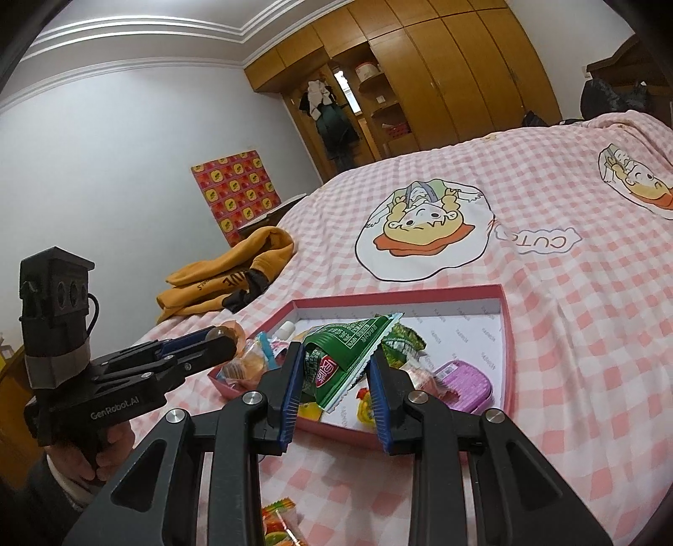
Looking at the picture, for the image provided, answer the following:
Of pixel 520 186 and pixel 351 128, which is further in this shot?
pixel 351 128

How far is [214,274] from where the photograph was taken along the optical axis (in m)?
0.609

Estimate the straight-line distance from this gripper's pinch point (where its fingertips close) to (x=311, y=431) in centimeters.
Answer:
9.9

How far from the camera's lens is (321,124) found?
8.737ft

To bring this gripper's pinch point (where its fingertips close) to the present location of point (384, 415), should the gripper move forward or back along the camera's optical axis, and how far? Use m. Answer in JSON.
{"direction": "back", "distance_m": 0.054}

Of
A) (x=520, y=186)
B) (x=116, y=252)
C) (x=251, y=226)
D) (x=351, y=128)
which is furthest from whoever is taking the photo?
(x=351, y=128)

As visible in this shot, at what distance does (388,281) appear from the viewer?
0.373 m

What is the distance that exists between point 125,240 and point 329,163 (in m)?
2.725

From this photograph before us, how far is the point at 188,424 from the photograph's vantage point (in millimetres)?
63

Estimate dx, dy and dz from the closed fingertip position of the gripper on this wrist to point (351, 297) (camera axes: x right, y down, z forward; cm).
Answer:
(1.8, -1.7, 19.6)

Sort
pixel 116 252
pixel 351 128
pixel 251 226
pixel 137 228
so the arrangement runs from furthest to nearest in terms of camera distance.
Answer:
pixel 351 128
pixel 251 226
pixel 137 228
pixel 116 252

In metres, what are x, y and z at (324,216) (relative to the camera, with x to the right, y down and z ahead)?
(-0.031, -0.171, 0.656)

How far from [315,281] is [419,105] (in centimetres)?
245.5

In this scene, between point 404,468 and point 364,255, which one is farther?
point 364,255

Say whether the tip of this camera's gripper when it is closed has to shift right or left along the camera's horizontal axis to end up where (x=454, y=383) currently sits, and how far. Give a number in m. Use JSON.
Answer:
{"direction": "right", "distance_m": 0.082}

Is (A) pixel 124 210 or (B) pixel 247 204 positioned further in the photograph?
(B) pixel 247 204

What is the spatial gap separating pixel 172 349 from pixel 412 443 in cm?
18.5

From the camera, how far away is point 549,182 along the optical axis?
1.182ft

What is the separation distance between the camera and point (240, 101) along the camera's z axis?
2.279 meters

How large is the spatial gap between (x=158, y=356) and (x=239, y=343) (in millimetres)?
72

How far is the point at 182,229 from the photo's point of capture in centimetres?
167.1

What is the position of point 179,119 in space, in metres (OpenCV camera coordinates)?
(-1.379, -1.425, 1.629)

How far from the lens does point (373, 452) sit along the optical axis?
15.1 centimetres

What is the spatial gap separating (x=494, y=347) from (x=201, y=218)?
2.110m

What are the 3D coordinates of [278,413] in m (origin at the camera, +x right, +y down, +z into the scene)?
(-0.019, 0.042, 0.073)

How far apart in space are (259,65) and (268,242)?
3136mm

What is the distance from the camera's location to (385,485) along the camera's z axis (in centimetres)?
12.7
